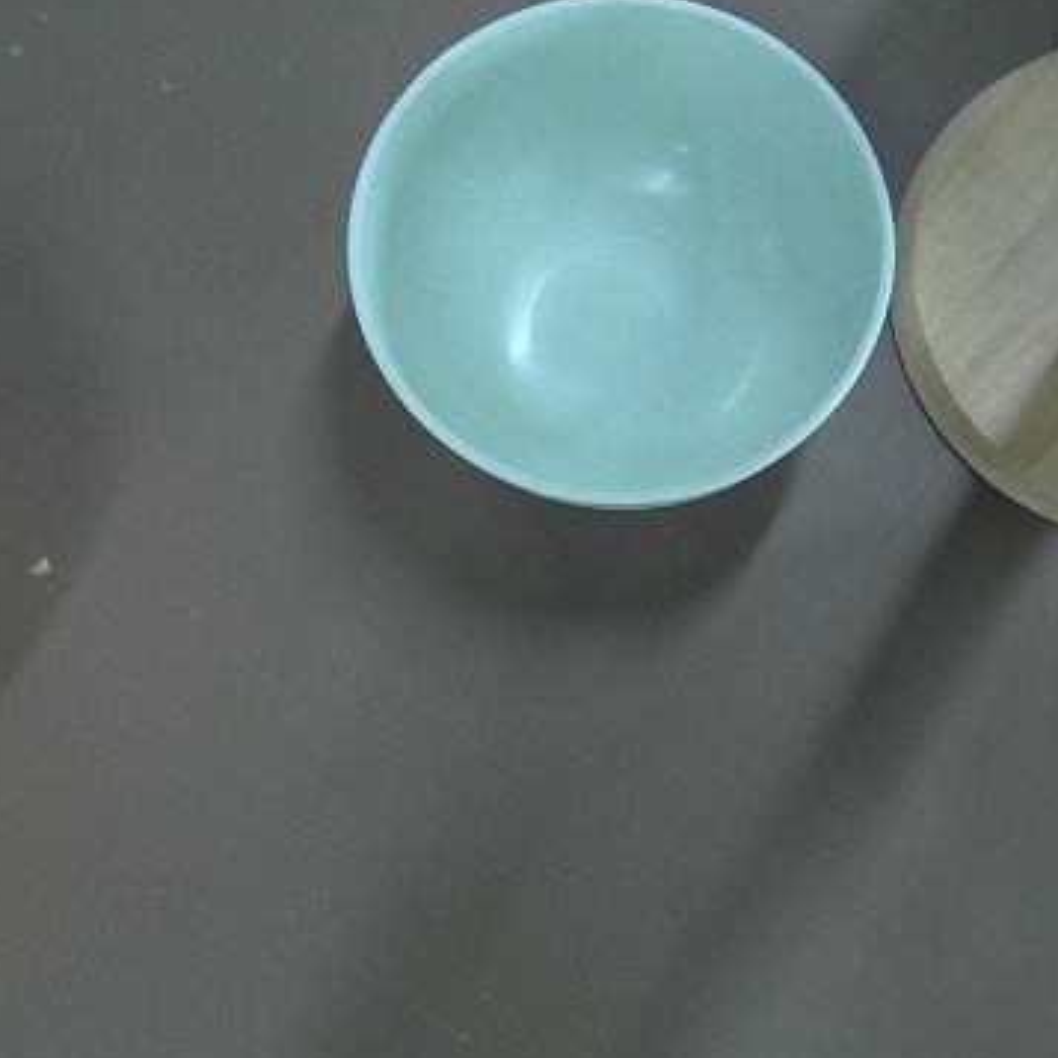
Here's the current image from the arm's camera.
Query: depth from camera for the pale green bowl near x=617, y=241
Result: Approx. 38.4 cm.
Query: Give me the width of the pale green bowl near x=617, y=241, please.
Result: Approx. 13.3 cm.
